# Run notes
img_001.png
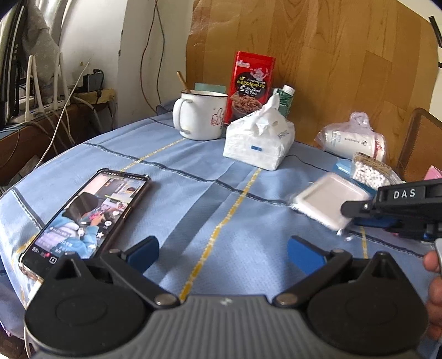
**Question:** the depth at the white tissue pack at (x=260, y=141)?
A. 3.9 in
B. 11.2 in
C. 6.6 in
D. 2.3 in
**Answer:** B

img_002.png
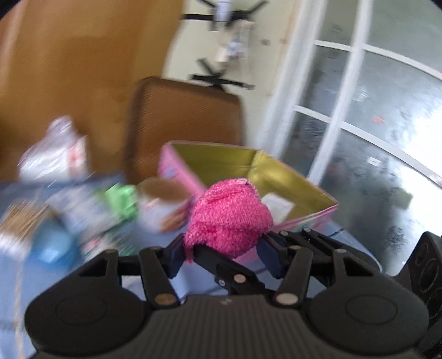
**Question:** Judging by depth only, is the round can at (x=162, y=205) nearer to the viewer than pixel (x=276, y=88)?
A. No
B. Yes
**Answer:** B

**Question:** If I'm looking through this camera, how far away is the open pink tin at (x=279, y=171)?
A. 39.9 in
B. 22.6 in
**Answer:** B

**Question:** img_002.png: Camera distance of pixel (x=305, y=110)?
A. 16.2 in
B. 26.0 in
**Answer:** B

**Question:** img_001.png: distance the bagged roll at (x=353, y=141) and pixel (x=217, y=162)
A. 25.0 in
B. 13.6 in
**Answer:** B

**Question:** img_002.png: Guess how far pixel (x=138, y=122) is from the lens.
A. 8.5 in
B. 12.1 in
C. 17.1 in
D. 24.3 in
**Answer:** C

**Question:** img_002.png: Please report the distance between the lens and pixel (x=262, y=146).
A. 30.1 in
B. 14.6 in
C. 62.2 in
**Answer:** A

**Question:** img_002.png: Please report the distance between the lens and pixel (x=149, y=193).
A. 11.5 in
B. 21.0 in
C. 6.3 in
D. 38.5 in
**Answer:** A

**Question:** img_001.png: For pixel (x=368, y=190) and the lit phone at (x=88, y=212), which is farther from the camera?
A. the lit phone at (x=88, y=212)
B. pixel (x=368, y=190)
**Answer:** B

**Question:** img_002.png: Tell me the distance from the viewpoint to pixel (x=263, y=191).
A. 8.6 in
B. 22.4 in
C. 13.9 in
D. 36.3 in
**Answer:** B

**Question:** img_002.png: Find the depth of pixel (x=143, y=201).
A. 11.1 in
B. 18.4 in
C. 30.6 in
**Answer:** A

